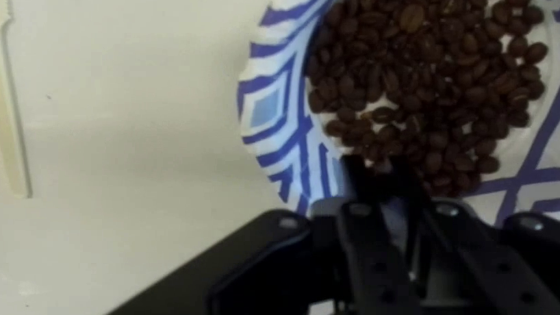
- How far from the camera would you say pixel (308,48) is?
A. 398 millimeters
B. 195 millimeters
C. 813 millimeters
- B
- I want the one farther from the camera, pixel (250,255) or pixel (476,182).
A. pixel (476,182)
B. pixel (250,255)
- A
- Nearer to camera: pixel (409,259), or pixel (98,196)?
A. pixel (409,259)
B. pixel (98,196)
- A
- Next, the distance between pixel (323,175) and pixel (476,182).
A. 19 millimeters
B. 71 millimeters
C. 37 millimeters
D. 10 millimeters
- B
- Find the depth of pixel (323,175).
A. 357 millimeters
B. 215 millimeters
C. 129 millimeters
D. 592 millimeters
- B
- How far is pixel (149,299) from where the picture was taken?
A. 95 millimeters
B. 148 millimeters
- A
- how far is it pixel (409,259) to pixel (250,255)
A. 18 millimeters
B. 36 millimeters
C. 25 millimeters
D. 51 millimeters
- D
